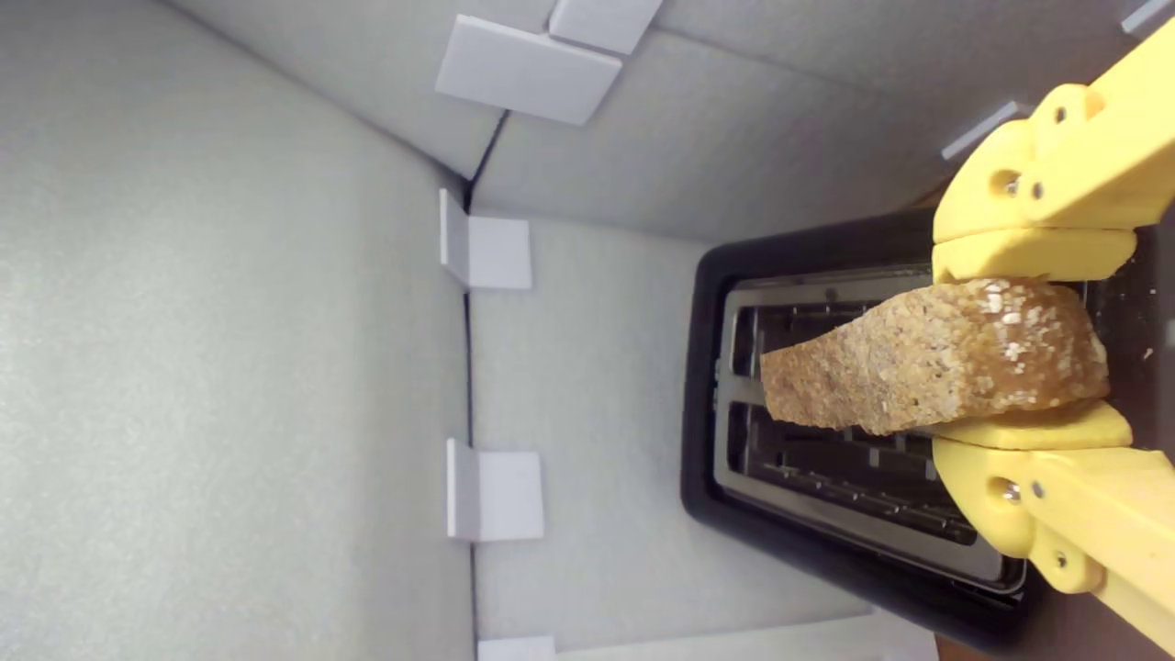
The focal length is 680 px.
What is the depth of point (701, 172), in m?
0.644
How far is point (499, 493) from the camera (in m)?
0.568
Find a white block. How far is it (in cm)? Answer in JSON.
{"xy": [511, 70], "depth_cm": 49.6}
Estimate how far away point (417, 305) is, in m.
0.552
